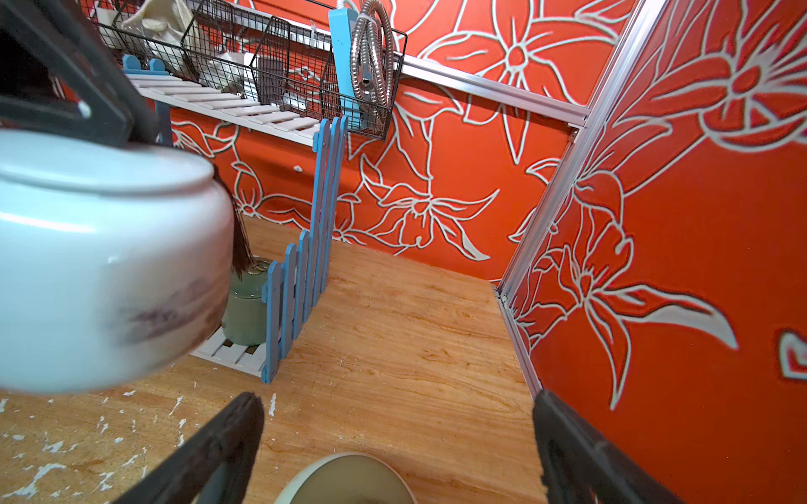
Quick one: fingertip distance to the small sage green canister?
Approximately 0.322 metres.
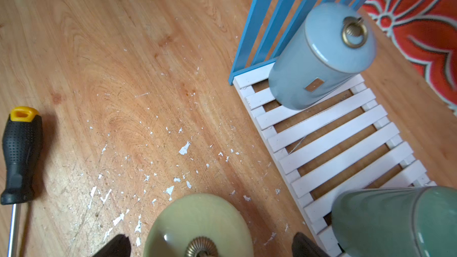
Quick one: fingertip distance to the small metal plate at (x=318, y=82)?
Approximately 0.191 metres.
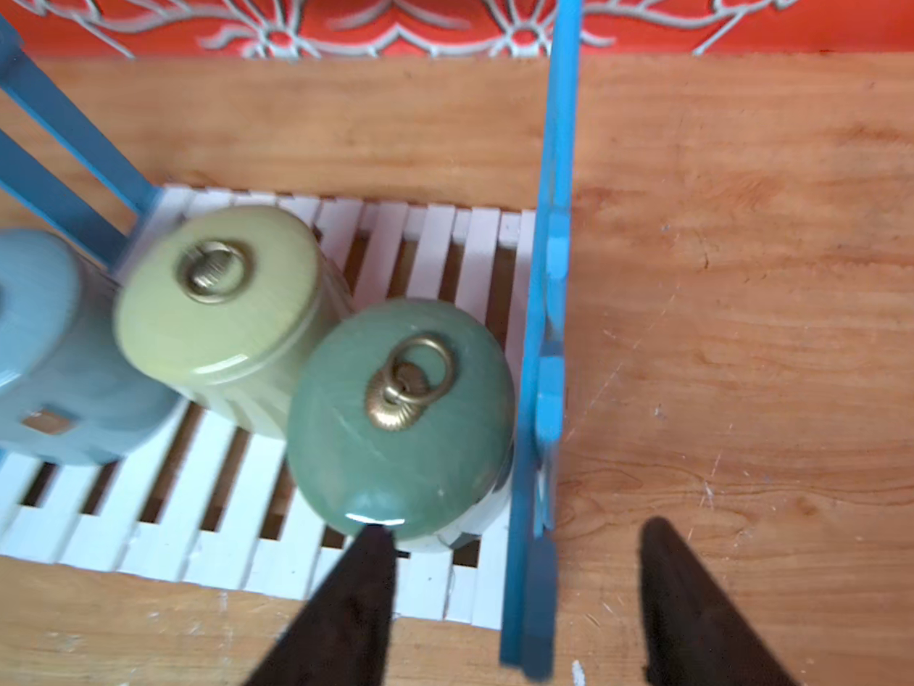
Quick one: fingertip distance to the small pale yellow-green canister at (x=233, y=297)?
Approximately 0.147 metres.
